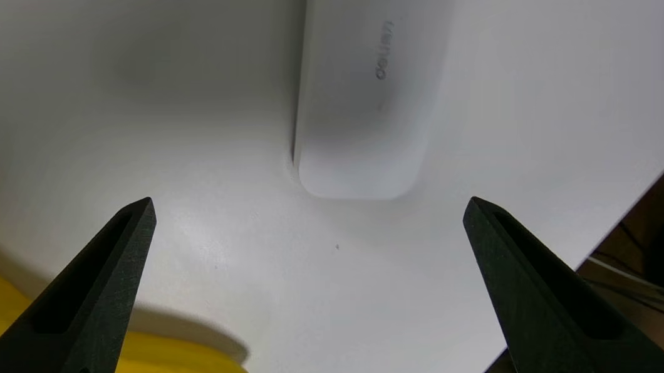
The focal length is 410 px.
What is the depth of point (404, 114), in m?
0.19
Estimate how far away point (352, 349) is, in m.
0.26
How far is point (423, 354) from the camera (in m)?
0.28
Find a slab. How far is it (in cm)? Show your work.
Pixel: (367, 101)
Endpoints: (299, 90), (434, 103)
Size in pixels = sqrt((434 - 299)^2 + (103 - 90)^2) = 136 px
Physical size ≈ 6.4 cm
Distance = focal length * physical size / size in pixels = 410 * 6.4 / 136 = 19.3 cm
